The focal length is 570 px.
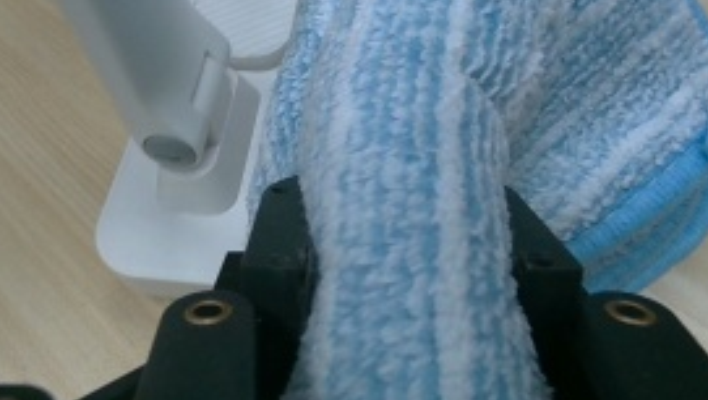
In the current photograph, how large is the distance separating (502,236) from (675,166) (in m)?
0.054

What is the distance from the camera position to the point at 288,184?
0.093 meters

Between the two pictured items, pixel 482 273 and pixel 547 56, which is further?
pixel 547 56

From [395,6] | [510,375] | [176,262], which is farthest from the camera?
[176,262]

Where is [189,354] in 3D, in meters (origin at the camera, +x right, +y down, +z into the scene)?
(-0.018, 0.017, 0.062)

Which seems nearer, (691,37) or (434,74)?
(434,74)

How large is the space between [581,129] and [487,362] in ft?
0.211

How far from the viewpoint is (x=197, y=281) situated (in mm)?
150

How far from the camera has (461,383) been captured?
0.200ft

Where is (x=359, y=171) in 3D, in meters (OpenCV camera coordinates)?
(0.001, -0.004, 0.077)

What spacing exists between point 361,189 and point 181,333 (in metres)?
0.029

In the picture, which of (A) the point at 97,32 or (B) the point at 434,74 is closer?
(B) the point at 434,74

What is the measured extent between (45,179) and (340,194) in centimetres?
14.6

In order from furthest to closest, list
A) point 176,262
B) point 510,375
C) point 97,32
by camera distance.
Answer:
point 176,262 > point 97,32 > point 510,375

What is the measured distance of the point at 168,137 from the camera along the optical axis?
13.8 centimetres

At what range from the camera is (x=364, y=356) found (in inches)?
2.52

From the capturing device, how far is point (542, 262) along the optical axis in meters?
0.076

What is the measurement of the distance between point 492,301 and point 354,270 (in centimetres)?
1.7

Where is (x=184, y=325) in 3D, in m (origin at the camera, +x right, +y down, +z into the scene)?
(-0.020, 0.015, 0.067)

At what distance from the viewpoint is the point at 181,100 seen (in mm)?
136

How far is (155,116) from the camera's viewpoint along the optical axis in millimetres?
132

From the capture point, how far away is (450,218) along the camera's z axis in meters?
0.073

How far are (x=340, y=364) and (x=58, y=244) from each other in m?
0.138
